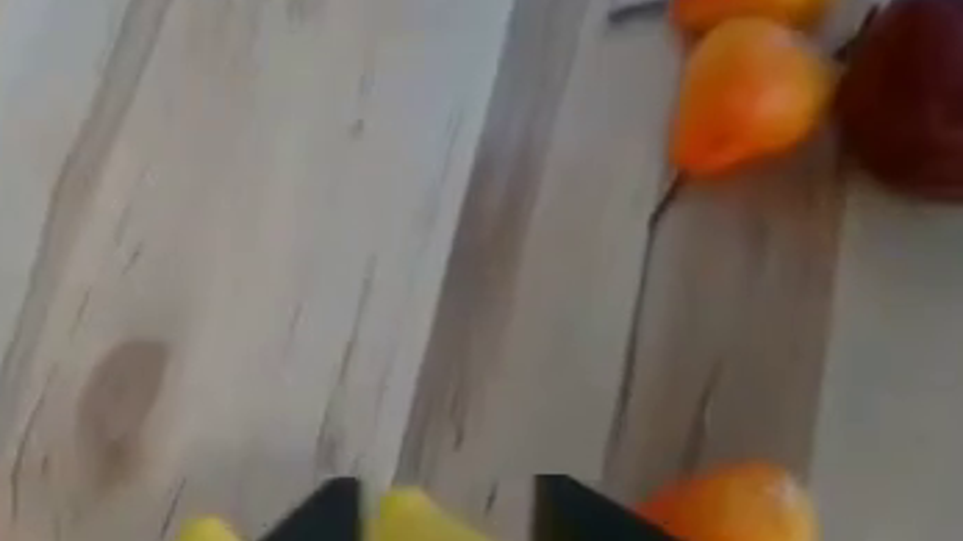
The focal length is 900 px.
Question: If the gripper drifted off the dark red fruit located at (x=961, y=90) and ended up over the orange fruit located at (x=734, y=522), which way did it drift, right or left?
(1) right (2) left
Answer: 2

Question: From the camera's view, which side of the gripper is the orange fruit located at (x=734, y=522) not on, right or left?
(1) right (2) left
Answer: 2

